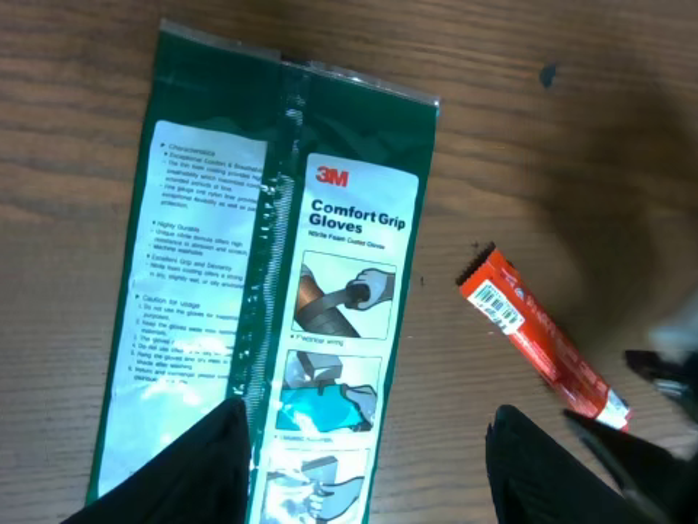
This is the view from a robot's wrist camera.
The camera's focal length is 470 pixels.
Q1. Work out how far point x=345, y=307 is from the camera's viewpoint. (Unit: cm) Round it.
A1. 23 centimeters

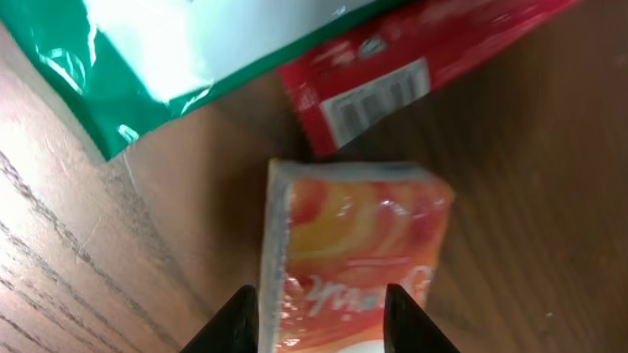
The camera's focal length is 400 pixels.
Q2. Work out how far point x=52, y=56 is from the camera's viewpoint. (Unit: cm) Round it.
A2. 10 centimeters

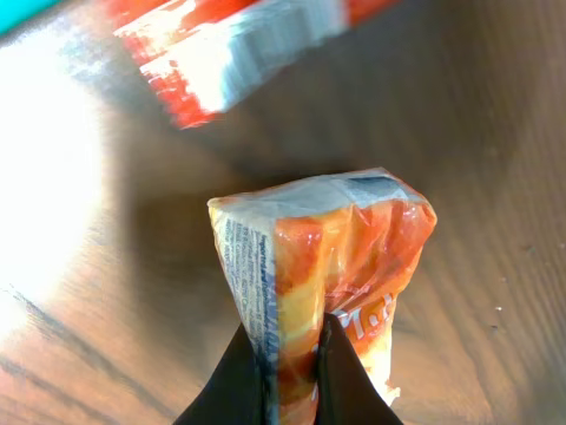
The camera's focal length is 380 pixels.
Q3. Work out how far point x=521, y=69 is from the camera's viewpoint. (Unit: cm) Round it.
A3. 12 centimeters

